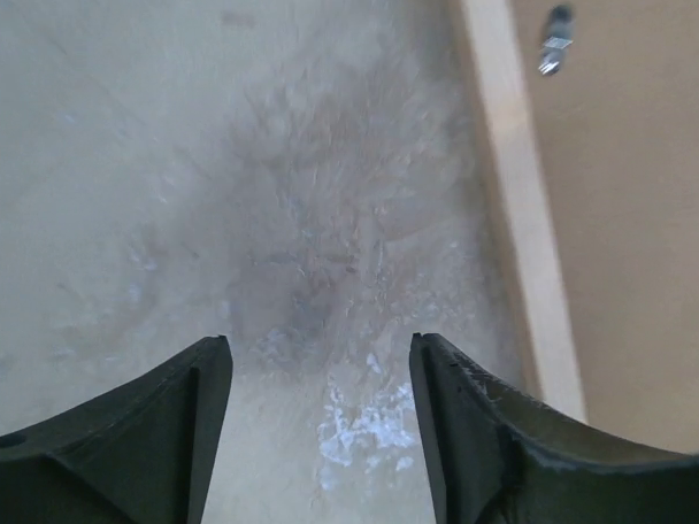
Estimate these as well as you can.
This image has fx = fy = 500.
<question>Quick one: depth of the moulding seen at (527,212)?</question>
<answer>Roughly 189 mm from the viewpoint.</answer>
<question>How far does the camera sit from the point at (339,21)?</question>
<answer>Roughly 176 mm.</answer>
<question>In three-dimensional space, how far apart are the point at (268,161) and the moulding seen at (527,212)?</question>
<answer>I get 100 mm.</answer>
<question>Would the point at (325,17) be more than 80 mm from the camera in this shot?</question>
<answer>yes</answer>
